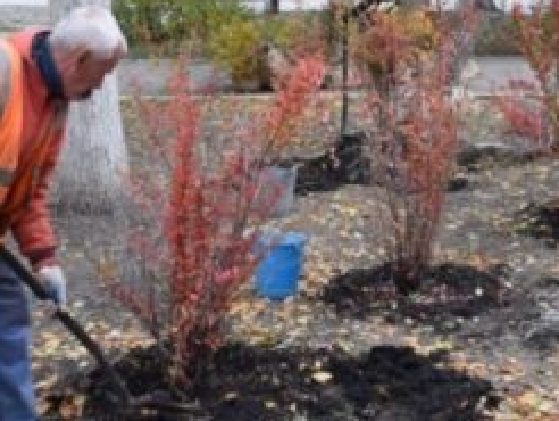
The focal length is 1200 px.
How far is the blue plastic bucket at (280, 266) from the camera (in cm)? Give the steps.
Opposite edges: (286, 232), (273, 301)
Physical span ≈ 34.3 cm
Apparent span = sqrt((286 - 273)^2 + (301 - 232)^2) = 70 px
Depth = focal length * physical span / apparent span = 1200 * 34.3 / 70 = 588.0 cm
